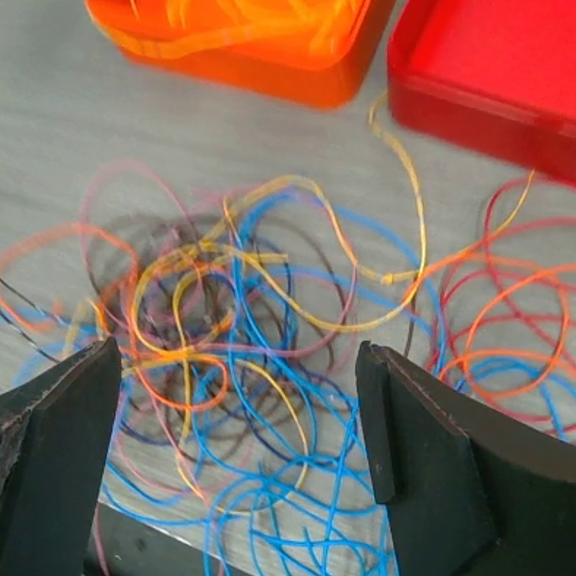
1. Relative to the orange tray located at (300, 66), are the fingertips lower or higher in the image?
lower
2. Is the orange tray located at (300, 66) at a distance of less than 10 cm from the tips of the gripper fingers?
nope
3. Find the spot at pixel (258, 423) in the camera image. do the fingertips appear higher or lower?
higher
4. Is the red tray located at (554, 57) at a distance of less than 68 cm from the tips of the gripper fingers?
yep
